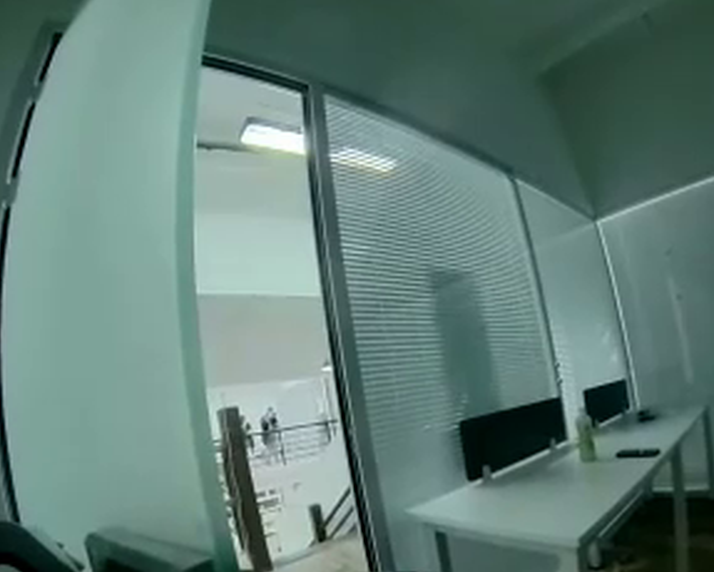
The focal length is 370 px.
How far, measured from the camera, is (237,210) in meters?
3.014

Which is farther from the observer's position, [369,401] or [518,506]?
[369,401]

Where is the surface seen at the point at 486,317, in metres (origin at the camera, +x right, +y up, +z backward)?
(0.566, -0.124, -1.581)

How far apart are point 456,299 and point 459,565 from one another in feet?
3.416

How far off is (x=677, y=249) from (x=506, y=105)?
156.7 cm

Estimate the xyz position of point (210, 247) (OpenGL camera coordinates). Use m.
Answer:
(-1.084, 0.307, -2.800)

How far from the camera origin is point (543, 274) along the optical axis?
1.939 metres

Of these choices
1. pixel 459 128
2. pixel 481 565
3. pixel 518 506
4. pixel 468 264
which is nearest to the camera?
pixel 518 506

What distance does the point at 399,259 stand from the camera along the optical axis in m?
1.416

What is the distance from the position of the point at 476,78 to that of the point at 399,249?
155.3 centimetres

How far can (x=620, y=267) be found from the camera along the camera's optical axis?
247.6 centimetres

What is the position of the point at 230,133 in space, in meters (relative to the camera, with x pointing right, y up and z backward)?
(-0.855, 1.043, -2.536)

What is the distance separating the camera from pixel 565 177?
2.553 m

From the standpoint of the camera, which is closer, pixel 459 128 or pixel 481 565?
pixel 481 565

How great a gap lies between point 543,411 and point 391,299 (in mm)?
917

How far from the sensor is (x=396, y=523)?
102.5 cm

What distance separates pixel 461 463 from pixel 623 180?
2.553 metres

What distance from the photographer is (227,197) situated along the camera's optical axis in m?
3.011

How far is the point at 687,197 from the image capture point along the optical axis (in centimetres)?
210.8

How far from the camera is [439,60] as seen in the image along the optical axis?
2.072 meters

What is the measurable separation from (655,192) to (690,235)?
1.323 feet

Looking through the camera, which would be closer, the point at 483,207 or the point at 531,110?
the point at 483,207

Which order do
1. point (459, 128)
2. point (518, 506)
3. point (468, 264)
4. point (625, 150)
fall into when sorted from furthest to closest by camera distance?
point (625, 150) → point (459, 128) → point (468, 264) → point (518, 506)
